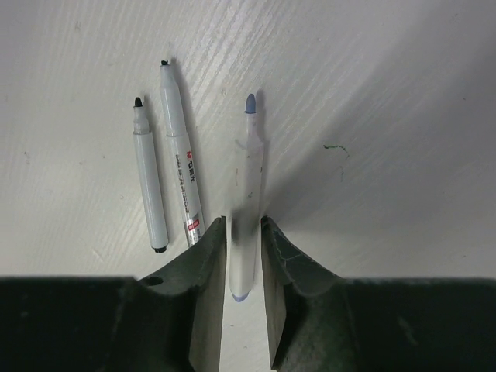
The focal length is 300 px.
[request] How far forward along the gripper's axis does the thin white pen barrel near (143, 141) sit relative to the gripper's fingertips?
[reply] 25 millimeters.
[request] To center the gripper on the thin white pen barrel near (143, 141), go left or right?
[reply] Left.
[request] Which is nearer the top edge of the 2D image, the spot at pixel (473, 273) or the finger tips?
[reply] The finger tips.
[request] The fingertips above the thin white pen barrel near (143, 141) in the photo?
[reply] No.
